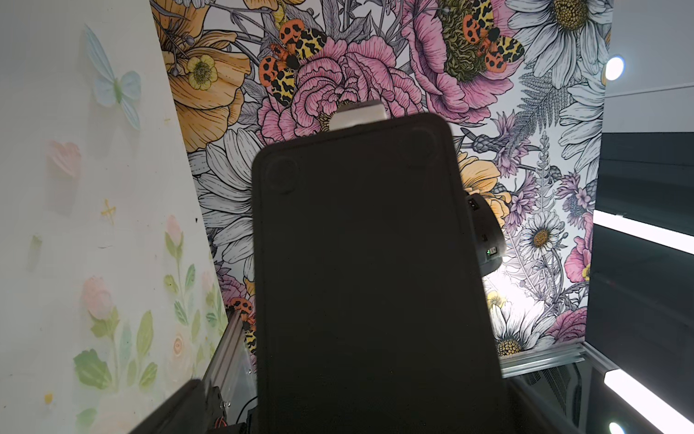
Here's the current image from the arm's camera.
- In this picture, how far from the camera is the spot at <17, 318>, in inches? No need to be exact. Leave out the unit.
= 9
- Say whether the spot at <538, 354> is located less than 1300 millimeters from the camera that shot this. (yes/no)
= Yes.
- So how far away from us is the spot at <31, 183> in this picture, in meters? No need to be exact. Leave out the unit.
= 0.27
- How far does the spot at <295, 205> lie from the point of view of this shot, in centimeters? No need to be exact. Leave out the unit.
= 9
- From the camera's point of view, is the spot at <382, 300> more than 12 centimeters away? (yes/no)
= No.
